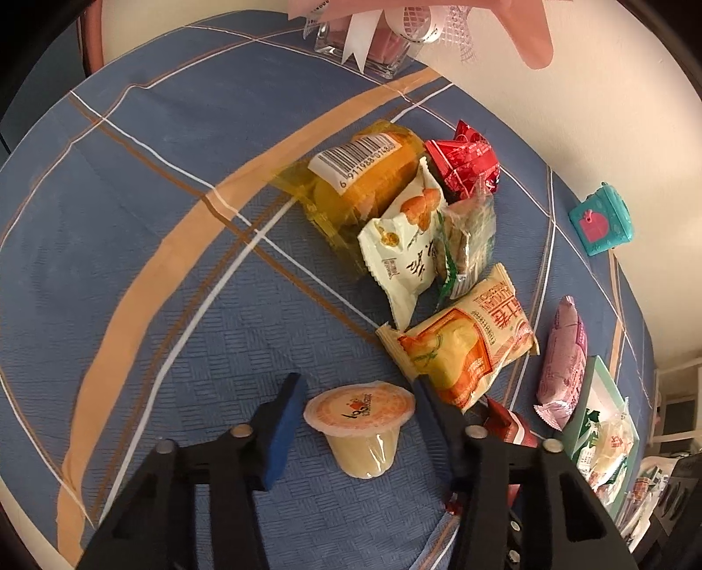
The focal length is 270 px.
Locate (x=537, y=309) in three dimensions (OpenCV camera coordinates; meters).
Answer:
(0.154, 0.001, 0.191)

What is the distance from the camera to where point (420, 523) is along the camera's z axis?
121 millimetres

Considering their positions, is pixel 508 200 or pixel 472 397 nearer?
pixel 472 397

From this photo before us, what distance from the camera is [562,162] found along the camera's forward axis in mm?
280

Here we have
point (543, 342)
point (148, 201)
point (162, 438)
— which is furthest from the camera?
point (543, 342)

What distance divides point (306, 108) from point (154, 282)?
17.1 cm

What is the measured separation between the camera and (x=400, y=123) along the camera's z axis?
0.638 feet

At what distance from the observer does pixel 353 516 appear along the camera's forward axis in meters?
0.113

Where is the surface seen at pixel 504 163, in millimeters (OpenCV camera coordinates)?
(164, -160, 233)

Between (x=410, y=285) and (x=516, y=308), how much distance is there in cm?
6.7

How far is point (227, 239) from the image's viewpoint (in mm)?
129

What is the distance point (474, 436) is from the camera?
71mm

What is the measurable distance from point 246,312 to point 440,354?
0.093 meters

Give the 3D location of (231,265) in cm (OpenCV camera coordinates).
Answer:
(-6.4, -2.2, 12.7)

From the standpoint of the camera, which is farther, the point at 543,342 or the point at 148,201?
the point at 543,342

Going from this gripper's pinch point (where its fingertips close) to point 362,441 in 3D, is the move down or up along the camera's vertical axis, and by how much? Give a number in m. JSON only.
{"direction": "down", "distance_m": 0.019}

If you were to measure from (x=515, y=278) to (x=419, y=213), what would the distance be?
12.2 cm

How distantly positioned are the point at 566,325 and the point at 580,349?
2.3 centimetres

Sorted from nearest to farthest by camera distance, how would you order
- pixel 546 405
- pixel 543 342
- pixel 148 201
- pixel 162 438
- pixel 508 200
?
pixel 162 438 → pixel 148 201 → pixel 546 405 → pixel 543 342 → pixel 508 200

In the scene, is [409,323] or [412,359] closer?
[412,359]

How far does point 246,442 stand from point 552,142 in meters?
0.482

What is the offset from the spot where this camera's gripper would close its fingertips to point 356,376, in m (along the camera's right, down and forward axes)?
(0.001, 0.000, 0.003)

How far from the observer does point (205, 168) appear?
133mm

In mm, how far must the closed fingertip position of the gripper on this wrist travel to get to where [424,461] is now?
66

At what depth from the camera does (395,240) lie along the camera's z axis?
115 millimetres

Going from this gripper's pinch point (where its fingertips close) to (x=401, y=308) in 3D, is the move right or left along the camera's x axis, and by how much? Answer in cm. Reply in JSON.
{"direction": "right", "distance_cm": 2.3}

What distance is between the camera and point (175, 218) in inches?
4.77
